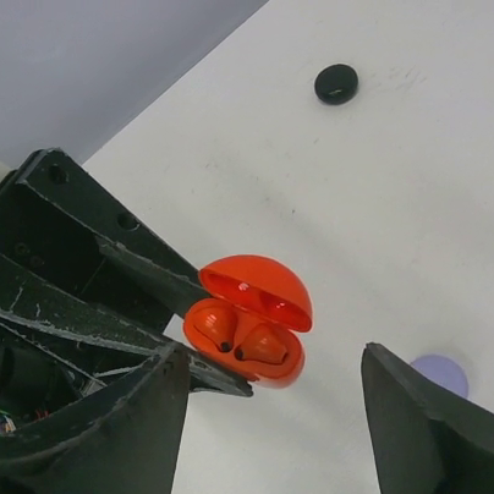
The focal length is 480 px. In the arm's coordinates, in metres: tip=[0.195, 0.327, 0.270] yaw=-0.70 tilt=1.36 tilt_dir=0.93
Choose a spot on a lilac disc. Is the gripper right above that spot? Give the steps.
Lilac disc: at (434, 367)
Spot straight below the gripper: (302, 381)
Offset right in the picture ≈ 0.052 m
Offset up in the picture ≈ 0.065 m
Picture right, in the arm's axes = (cos(yaw), sin(yaw)) = (cos(-0.70), sin(-0.70)) = (0.765, -0.644)
Picture up, in the arm's axes = (-sin(yaw), cos(yaw)) = (0.644, 0.765)
Move = offset right · picture right + offset up · picture up = 0.052 · (0.765, -0.644) + 0.065 · (0.644, 0.765) = (0.082, 0.016) m
New position = tip + move = (0.195, 0.327) + (0.082, 0.016) = (0.277, 0.343) m
Length of the move = √(0.082² + 0.016²) = 0.084 m
Lined up (within 0.02 m)? 0.084 ≥ 0.02, so no
